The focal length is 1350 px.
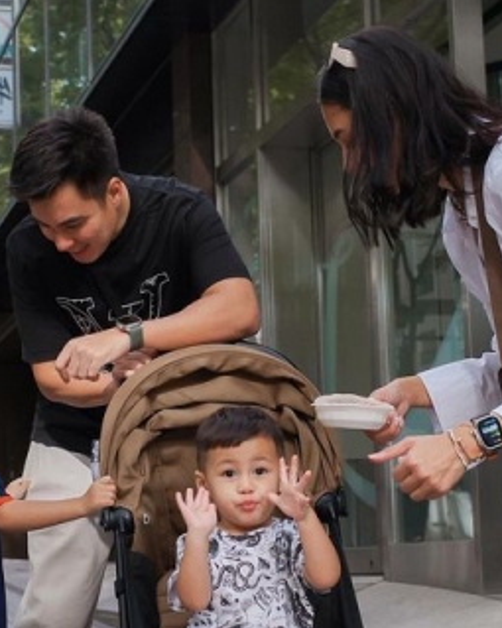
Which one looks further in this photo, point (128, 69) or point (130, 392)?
point (128, 69)

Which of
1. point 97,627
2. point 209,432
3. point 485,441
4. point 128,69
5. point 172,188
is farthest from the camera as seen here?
point 128,69

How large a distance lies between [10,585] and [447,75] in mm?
11935

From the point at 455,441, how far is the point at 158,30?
9999 mm

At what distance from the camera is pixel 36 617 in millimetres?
3612

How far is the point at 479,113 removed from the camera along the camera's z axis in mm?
2816

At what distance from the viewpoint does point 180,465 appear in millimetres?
3409

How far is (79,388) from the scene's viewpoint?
11.6 ft

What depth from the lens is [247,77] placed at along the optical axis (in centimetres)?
1162

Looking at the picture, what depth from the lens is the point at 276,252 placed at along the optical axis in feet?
36.9

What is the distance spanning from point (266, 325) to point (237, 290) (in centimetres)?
768

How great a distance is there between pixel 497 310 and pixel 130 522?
943 mm

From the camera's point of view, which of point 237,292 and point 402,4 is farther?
point 402,4

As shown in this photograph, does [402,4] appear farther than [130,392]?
Yes

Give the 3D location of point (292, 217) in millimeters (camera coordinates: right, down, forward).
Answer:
(338, -785, 11119)

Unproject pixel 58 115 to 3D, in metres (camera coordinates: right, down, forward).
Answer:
(-0.49, -0.51, 3.49)

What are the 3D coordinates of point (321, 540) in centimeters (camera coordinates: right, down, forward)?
(16, 52, 307)

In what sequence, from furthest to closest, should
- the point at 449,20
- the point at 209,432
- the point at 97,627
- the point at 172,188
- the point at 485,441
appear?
the point at 97,627, the point at 449,20, the point at 172,188, the point at 209,432, the point at 485,441

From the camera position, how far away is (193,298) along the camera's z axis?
3.73m

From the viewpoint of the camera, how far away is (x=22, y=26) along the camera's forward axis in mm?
16661

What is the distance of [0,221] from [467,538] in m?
10.8

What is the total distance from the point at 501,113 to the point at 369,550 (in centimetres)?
682

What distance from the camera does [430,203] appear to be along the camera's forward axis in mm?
2784
